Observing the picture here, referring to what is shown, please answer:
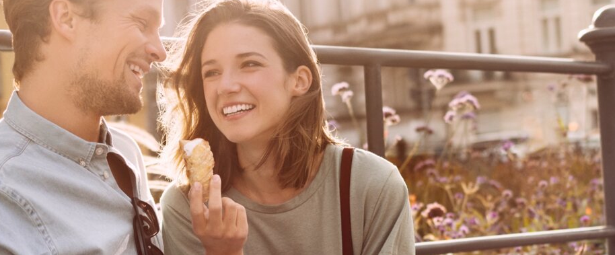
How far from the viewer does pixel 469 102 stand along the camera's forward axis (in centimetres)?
512

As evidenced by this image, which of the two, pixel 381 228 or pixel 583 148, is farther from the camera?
pixel 583 148

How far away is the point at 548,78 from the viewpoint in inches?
1233

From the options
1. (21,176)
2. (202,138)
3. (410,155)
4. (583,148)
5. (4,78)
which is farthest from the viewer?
(4,78)

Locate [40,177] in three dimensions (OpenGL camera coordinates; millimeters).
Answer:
(-461, -86, -1710)

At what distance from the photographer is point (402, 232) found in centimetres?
228

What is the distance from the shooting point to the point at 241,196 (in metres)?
2.39

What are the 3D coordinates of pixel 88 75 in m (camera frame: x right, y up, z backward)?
(-0.41, 0.10, -1.84)

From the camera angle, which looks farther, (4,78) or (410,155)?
(4,78)

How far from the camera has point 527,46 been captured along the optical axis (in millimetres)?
32461

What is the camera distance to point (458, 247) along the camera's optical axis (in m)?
2.94

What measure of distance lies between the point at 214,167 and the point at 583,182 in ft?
15.9

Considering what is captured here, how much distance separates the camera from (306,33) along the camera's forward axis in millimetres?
2567

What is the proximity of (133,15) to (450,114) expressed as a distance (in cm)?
366

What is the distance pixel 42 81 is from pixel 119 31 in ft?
0.57

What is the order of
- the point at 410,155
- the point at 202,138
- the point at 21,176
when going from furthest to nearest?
the point at 410,155
the point at 202,138
the point at 21,176

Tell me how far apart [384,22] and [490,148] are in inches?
1042

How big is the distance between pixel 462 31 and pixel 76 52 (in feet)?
107

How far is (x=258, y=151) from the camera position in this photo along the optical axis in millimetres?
2427

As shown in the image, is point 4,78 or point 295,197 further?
point 4,78

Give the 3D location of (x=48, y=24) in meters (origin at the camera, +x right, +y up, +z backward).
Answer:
(-0.48, 0.19, -1.83)

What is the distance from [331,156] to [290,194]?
0.45 ft

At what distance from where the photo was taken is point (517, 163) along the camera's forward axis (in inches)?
300
